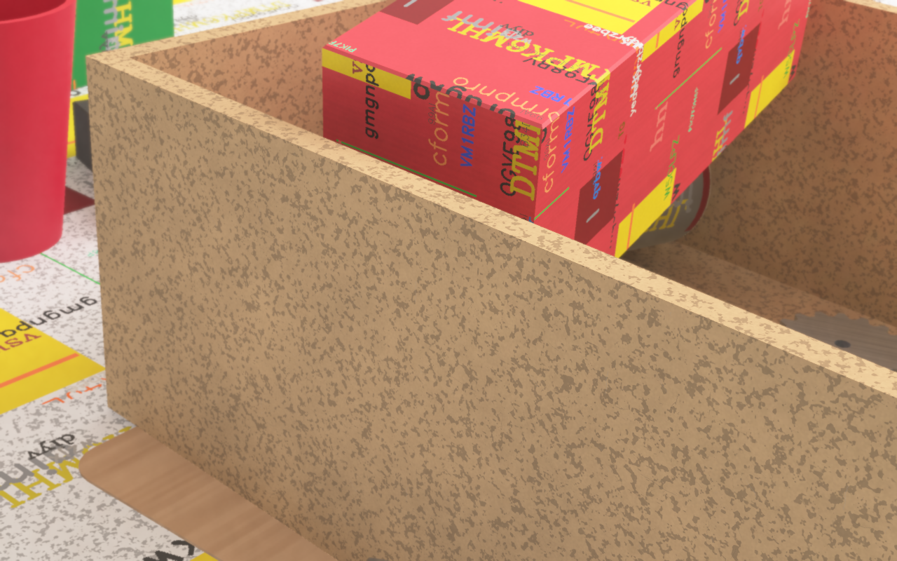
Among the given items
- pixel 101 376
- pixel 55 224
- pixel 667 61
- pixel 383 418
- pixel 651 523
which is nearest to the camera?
pixel 651 523

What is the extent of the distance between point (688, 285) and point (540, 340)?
25.9cm

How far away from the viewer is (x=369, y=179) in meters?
0.352

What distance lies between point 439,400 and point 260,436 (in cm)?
8.1

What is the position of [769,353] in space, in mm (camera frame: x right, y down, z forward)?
(63, 14, 283)

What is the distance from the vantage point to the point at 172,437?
1.487 ft

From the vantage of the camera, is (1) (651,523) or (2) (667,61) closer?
(1) (651,523)

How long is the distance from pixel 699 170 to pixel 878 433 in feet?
0.693

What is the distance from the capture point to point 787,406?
0.284m

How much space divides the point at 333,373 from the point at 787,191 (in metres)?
0.252

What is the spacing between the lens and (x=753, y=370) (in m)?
0.287

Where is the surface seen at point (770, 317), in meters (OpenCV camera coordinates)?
(0.123, 0.014, 0.553)

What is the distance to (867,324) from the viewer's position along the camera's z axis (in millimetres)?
530

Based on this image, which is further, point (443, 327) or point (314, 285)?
point (314, 285)

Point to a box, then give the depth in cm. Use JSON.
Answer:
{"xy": [560, 99], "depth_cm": 36.3}

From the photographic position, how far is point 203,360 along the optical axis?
16.83 inches

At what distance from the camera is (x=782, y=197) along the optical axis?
569mm

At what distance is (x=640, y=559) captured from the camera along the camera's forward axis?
325mm
